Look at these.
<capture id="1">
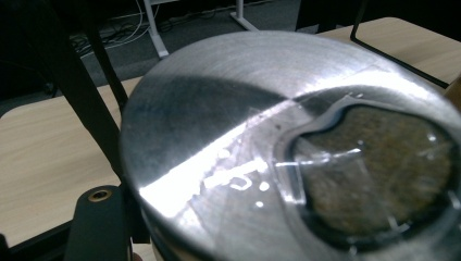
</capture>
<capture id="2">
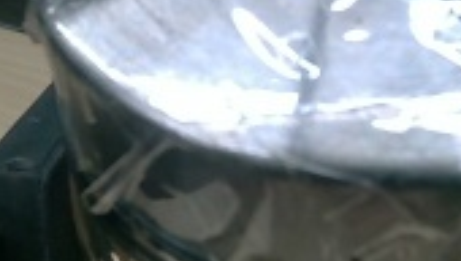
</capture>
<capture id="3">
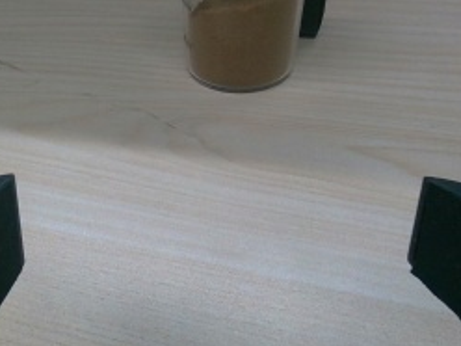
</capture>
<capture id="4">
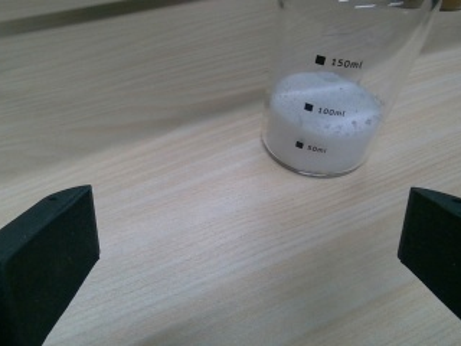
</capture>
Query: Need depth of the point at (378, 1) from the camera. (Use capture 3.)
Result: 37.4 centimeters
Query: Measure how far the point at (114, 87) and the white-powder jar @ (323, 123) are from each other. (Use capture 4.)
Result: 17.7 centimeters
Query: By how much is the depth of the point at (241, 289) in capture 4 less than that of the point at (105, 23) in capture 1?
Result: 189.9 centimeters
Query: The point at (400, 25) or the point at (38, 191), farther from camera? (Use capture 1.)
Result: The point at (400, 25)
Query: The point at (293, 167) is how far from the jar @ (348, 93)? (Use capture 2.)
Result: 0.9 centimeters
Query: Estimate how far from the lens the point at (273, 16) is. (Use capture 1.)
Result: 221.5 centimeters
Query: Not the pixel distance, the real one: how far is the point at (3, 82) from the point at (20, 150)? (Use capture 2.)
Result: 38.3 centimeters
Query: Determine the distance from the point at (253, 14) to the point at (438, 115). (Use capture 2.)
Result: 2.0 centimeters
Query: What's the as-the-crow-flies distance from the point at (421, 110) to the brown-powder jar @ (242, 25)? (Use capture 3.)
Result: 12.3 centimeters
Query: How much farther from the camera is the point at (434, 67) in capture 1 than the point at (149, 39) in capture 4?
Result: 8.2 centimeters
